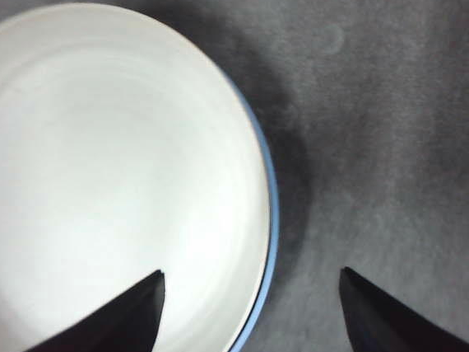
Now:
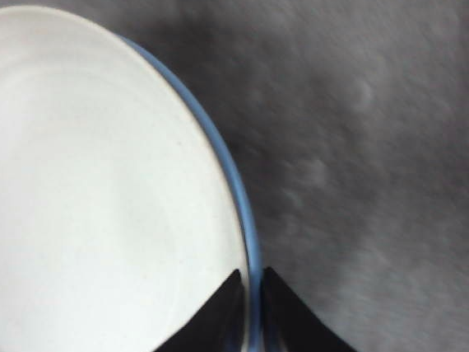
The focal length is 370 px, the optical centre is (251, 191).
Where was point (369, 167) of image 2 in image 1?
[340, 111]
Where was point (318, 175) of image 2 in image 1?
[291, 120]
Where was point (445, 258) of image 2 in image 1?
[411, 195]
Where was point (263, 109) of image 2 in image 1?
[238, 56]
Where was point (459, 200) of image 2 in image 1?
[425, 139]
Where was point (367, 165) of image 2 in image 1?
[339, 108]
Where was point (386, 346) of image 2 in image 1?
hidden
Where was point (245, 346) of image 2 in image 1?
moved
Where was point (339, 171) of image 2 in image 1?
[312, 116]
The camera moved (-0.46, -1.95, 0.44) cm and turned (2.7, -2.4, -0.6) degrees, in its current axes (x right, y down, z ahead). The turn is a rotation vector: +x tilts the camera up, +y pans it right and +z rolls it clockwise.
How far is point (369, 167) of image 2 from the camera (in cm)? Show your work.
Match in image 1: (340, 111)
Lens distortion: small
Corrected for the turn = (340, 111) rotated by (-2.7, 2.4, 0.6) degrees = (356, 129)
Disparity in y = 129 − 167 = -38 px
Pixels from centre = 129 − 191 = -62 px
Depth = (focal length × move down − pixels from centre × move ahead) ÷ disparity = (370 × (-1.95) − (-62) × 0.44) ÷ (-38) = (-721.5 − (-27.28)) ÷ (-38) = -694.22 ÷ (-38) = 18.3 cm
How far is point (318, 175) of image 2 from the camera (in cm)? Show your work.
Match in image 1: (291, 120)
Lens distortion: small
Corrected for the turn = (291, 120) rotated by (-2.7, 2.4, 0.6) degrees = (307, 138)
Disparity in y = 138 − 175 = -37 px
Pixels from centre = 138 − 191 = -53 px
Depth = (focal length × move down − pixels from centre × move ahead) ÷ disparity = (370 × (-1.95) − (-53) × 0.44) ÷ (-37) = (-721.5 − (-23.32)) ÷ (-37) = -698.18 ÷ (-37) = 18.9 cm
